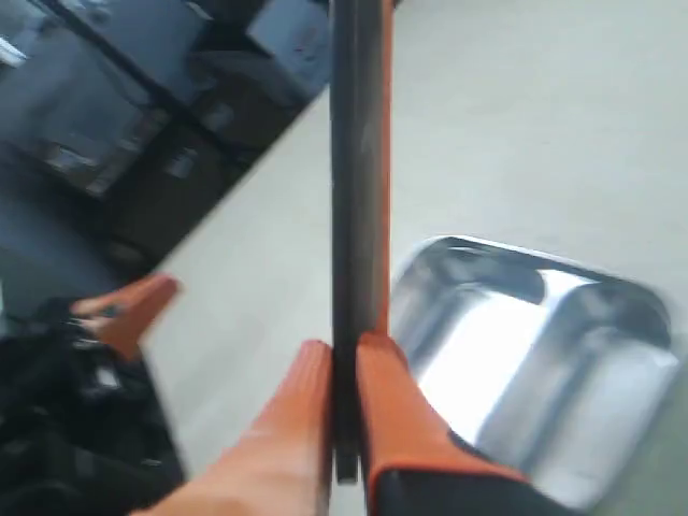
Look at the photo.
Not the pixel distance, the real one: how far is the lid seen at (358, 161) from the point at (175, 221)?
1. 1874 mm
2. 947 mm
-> 1.
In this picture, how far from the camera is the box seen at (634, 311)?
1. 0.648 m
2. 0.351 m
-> 2.
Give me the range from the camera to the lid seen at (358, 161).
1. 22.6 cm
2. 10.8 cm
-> 2.
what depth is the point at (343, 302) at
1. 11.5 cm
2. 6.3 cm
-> 1.
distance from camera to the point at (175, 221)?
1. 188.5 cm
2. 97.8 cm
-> 1.
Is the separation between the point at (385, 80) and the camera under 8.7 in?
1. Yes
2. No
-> 1.
